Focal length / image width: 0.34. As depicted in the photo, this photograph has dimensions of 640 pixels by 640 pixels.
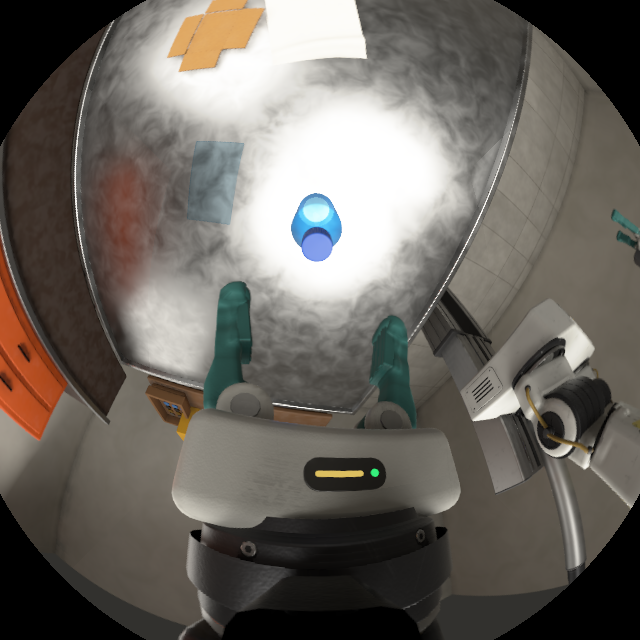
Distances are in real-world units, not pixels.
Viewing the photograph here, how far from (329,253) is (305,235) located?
32 millimetres

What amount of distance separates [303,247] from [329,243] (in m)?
0.027

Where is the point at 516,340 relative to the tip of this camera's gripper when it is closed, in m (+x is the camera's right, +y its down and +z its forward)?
(0.341, 0.039, 0.147)

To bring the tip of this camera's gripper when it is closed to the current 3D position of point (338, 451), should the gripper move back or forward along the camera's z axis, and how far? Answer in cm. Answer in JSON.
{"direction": "back", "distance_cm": 8.0}

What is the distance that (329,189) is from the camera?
383 millimetres

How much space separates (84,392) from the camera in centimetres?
52.2

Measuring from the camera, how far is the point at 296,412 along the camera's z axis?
109.2 centimetres

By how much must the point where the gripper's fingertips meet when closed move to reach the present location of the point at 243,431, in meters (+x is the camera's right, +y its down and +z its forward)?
(-0.014, 0.028, -0.082)

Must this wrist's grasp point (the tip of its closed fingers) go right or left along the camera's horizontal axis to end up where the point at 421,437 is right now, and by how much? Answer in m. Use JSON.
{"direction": "right", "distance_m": 0.030}

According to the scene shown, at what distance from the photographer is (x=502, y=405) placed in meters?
0.296

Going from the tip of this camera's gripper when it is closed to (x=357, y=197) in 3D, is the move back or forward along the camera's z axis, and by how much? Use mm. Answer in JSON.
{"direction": "forward", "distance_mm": 270}

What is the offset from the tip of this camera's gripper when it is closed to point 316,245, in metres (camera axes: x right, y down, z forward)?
(-0.001, -0.074, 0.097)

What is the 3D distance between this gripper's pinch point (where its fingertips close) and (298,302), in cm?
43.5

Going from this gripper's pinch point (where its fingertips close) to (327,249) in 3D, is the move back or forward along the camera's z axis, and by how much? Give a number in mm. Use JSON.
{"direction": "forward", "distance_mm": 100}

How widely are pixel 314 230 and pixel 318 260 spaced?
0.033m

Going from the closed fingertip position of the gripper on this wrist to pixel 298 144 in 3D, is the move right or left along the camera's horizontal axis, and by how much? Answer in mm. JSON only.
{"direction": "left", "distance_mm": 39}

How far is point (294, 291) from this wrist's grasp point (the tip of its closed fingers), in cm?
41.9

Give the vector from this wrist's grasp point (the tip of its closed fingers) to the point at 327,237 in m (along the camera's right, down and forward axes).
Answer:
(0.010, -0.081, 0.092)

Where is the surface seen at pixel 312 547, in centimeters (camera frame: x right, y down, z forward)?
(-0.1, 3.6, 2.1)

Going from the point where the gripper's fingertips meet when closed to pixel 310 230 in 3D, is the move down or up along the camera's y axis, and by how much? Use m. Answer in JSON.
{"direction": "up", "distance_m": 0.094}
